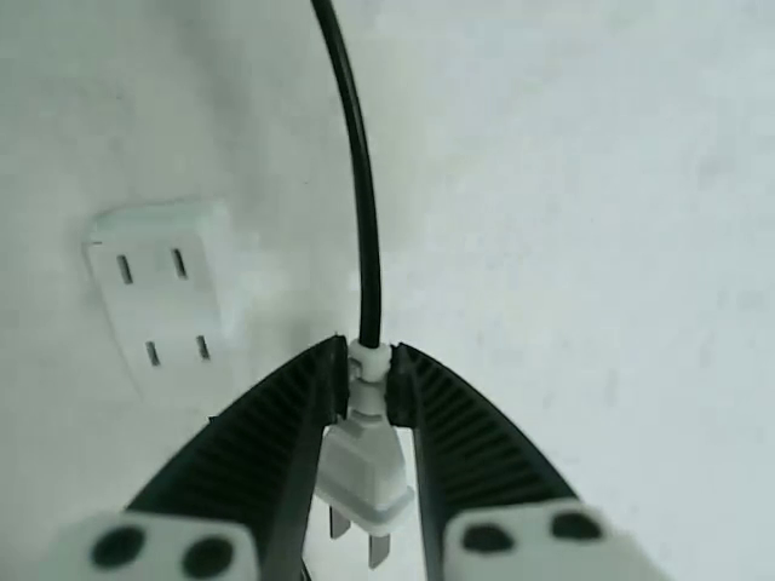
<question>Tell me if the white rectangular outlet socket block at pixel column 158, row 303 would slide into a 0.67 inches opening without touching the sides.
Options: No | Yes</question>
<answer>No</answer>
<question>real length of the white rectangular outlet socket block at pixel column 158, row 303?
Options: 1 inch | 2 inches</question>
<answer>2 inches</answer>
